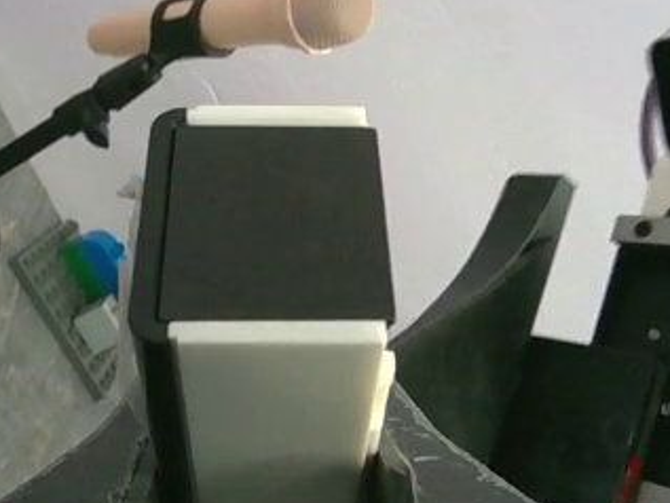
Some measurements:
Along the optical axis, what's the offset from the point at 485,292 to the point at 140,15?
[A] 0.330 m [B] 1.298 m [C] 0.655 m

A

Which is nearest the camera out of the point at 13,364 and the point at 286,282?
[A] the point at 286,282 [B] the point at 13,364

A

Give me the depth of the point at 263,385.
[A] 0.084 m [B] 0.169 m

A

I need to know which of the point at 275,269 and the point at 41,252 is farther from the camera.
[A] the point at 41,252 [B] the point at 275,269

A

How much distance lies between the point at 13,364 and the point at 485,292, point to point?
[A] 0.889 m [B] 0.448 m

B

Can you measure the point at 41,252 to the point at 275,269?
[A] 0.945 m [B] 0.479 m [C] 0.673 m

C

